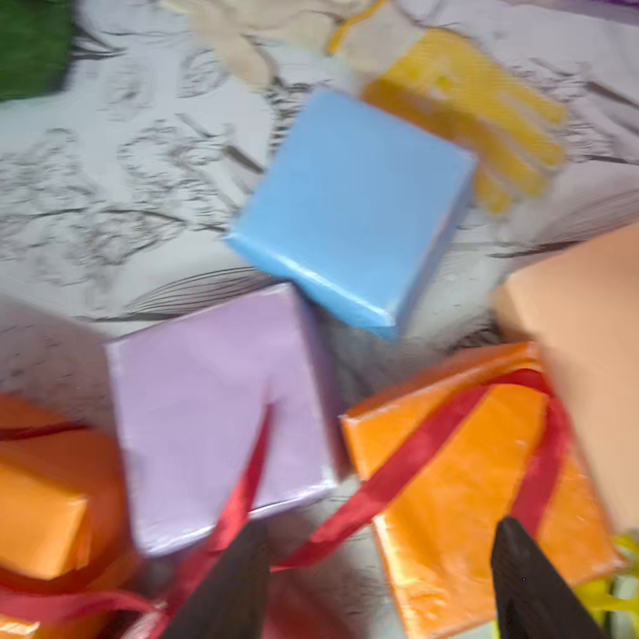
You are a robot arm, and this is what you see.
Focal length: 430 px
Tell me the sideways offset of the lilac box seen at [197, 371] relative to the end effector.
Answer:
The arm's lateral step to align the jaws with the lilac box seen at [197, 371] is 12 centimeters left.
Can you see if the orange gift box seen at [434, 529] is left of the fingertips? True or false?
Answer:
false
Along the approach axis only, how far from the fingertips to the lilac box seen at [197, 371]?
Answer:
The forward distance from the fingertips along the gripper's pointing direction to the lilac box seen at [197, 371] is 17 centimeters.
In gripper-forward terms, how far away is the orange gift box seen at [434, 529] from the tips?
Answer:
Along the gripper's pointing direction, the orange gift box seen at [434, 529] lies ahead of the fingertips by 11 centimeters.
